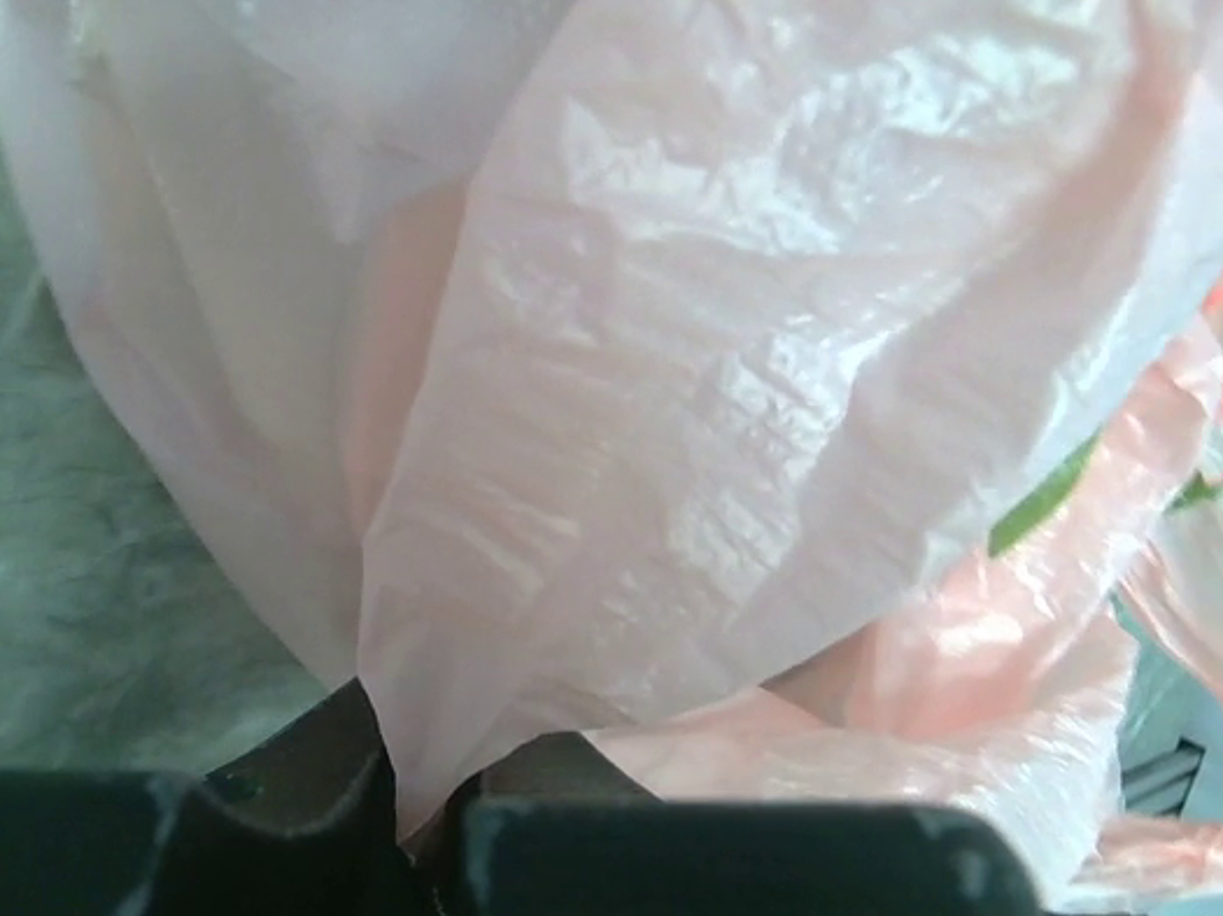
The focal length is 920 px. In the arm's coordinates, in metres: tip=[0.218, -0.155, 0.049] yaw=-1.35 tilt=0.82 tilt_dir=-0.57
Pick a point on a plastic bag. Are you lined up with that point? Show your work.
Plastic bag: pixel (620, 469)
Where the gripper would land if it went straight down: (337, 550)
Offset right in the image ≈ 0.005 m
Offset up in the image ≈ 0.033 m
Image right, in the arm's axes = (cos(yaw), sin(yaw)) = (cos(-1.35), sin(-1.35)) = (0.219, -0.976)
Image up, in the arm's axes = (-sin(yaw), cos(yaw)) = (0.976, 0.219)
Move = offset right * image right + offset up * image up = 0.005 * (0.219, -0.976) + 0.033 * (0.976, 0.219) = (0.033, 0.002) m
Target = tip + move = (0.218, -0.155) + (0.033, 0.002) = (0.251, -0.153) m
Distance to move = sqrt(0.033^2 + 0.002^2) = 0.033 m
Lined up (within 0.02 m)? 0.033 >= 0.02, so no
